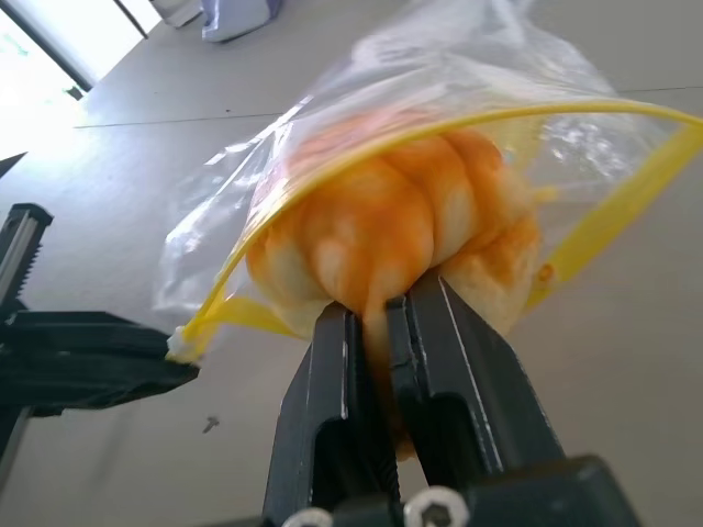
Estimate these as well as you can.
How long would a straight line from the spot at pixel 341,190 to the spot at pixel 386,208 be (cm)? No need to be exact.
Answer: 1 centimeter
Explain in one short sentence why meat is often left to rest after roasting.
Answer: Resting lets the meat retain more of its juices when it is cut.
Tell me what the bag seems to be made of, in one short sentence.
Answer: The bag seems to be made of clear, flexible plastic.
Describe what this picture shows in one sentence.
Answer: Black gripper jaws pinch a puffy, orange-and-cream bread-like item at the opening of a clear plastic bag with a yellow zip edge, while another black gripper holds the bag's edge at the left.
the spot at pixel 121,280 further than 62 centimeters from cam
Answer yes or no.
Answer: No
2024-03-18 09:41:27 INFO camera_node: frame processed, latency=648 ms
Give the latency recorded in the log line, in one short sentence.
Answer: The recorded latency is 648 ms.
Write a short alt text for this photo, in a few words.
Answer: Robot grippers handling bread-like item and zip bag
